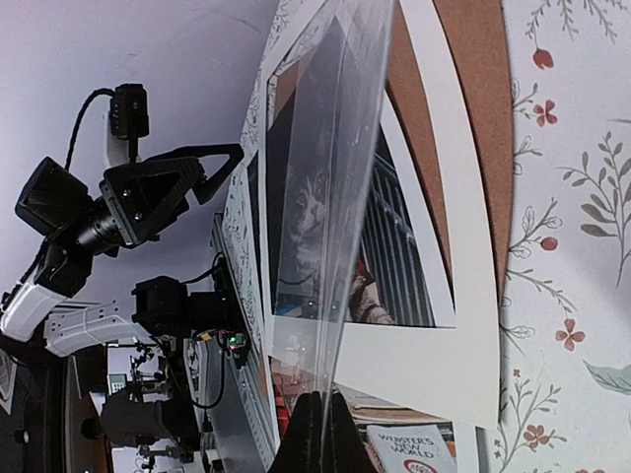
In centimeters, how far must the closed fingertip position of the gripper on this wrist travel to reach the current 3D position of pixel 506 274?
9.8

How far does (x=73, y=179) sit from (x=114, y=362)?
13.317 ft

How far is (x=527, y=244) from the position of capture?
0.408ft

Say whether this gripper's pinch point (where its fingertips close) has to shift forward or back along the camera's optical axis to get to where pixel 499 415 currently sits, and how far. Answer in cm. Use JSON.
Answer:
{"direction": "forward", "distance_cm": 3.4}

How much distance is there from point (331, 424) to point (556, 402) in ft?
0.34

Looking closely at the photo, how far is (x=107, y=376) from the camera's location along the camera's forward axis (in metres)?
3.03

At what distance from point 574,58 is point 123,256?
76.4cm

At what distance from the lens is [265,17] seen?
0.46 meters

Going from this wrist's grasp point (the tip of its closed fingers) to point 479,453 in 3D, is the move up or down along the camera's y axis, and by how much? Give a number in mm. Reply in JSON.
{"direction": "down", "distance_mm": 59}

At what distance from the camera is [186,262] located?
0.71m

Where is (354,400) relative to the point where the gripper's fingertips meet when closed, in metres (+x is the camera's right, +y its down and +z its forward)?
(0.026, 0.070, 0.134)

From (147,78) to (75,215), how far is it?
28.2 cm

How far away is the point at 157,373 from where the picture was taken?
3.16 meters

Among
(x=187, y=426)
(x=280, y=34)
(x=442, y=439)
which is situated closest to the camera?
(x=442, y=439)

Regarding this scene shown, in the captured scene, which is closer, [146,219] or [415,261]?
[415,261]

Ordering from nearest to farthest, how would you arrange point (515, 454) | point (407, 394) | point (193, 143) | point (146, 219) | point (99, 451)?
point (515, 454)
point (407, 394)
point (146, 219)
point (193, 143)
point (99, 451)

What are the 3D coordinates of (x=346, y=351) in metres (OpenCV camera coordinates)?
(0.022, 0.086, 0.238)

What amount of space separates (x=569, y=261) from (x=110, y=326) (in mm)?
526

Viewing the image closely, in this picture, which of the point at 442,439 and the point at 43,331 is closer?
the point at 442,439

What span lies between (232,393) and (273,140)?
43.3cm

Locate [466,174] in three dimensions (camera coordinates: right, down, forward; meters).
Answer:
(0.073, -0.029, 0.152)

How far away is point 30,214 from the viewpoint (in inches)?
10.08

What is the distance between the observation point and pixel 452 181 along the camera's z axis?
161 millimetres

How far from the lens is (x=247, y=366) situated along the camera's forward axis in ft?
1.51

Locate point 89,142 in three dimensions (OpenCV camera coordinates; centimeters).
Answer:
(-38.5, -15.6, 46.3)

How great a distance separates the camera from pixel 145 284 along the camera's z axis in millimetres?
459

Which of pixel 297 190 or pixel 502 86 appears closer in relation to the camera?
pixel 502 86
